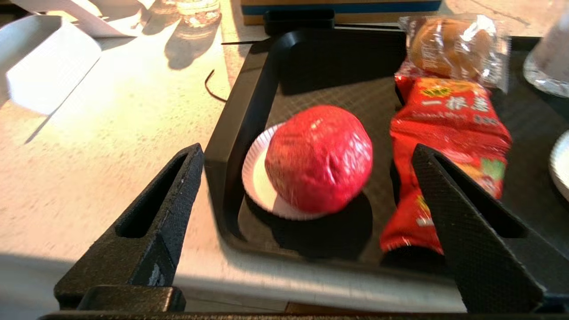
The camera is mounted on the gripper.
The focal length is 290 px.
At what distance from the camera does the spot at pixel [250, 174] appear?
approximately 250 millimeters

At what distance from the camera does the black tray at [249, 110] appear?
approximately 277 millimeters

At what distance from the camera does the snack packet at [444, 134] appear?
approximately 229 millimeters

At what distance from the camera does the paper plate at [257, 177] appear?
approximately 247 millimeters

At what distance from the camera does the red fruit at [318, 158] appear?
approximately 178 millimeters

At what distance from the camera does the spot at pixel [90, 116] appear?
approximately 335 millimeters

